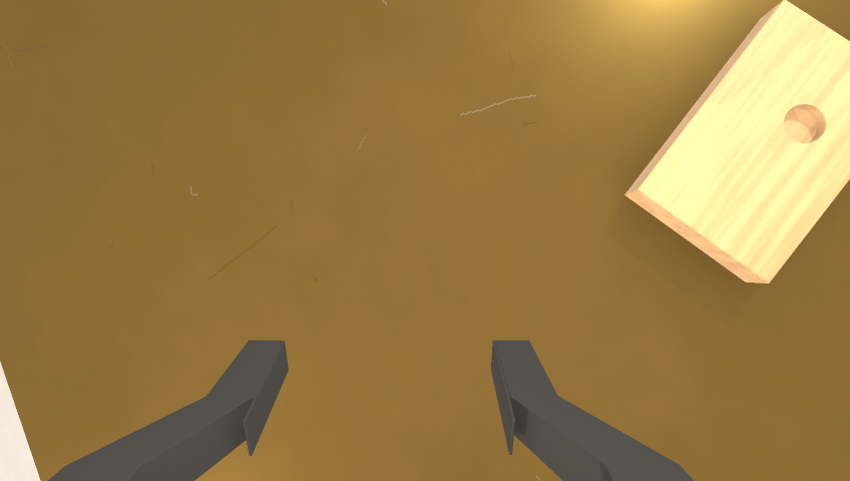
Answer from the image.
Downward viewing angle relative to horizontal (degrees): 85
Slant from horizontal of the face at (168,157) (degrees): 0
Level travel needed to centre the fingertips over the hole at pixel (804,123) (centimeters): 18.3
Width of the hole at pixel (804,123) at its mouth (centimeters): 1.6
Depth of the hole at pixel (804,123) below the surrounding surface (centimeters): 0.5
